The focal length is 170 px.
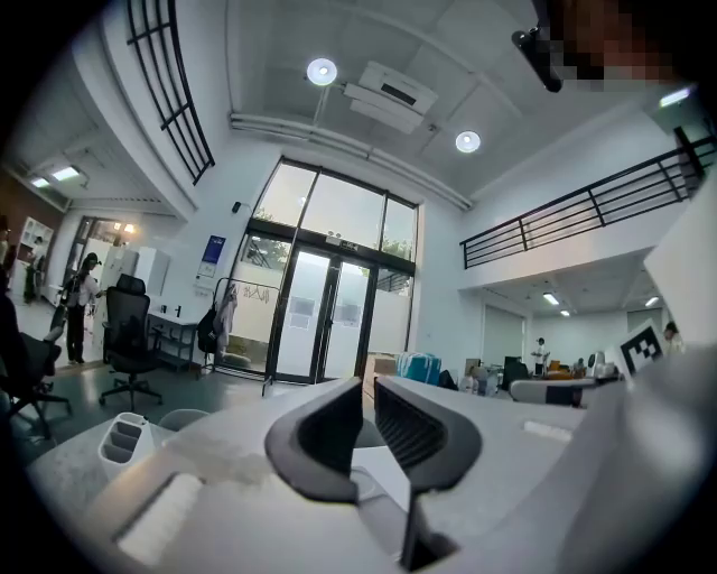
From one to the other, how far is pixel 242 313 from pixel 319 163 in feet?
10.696

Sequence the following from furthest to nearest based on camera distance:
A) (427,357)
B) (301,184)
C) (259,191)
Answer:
(301,184)
(259,191)
(427,357)

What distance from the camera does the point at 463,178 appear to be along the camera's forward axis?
12.109 ft

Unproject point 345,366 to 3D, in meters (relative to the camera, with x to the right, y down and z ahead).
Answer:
(-0.309, 1.274, 2.764)

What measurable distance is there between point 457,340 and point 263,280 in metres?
3.947

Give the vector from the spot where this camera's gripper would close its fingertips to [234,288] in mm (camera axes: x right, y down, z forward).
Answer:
(-1869, -103, 1991)

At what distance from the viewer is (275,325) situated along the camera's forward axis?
2.421 metres

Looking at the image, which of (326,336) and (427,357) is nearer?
(427,357)

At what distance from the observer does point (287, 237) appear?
8.826 ft

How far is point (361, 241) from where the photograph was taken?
10.413ft

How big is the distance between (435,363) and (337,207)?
3.167m

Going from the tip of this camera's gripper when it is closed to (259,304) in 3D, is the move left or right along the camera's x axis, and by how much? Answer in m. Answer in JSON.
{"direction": "left", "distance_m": 1.613}

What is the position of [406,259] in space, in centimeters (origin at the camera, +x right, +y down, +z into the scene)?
(88.9, -68.1, 344.1)

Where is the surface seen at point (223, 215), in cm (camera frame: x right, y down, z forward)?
(-223.3, -121.9, 210.9)

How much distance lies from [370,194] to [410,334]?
10.166 ft

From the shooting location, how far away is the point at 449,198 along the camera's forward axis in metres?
3.571

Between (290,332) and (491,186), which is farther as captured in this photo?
(491,186)

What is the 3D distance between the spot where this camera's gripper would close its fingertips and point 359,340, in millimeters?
2911

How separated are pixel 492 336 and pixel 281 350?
16.318 ft

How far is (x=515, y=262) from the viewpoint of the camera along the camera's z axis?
2.375 meters

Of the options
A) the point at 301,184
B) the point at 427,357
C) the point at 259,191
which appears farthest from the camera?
the point at 301,184

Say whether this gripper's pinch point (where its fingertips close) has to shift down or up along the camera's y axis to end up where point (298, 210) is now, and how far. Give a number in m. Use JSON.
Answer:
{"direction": "up", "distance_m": 1.575}

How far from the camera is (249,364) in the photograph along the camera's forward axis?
2.207 meters

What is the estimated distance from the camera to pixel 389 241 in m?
3.410

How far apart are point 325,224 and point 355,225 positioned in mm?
594

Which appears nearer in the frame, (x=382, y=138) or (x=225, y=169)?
(x=225, y=169)

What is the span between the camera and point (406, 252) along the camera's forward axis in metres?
3.522
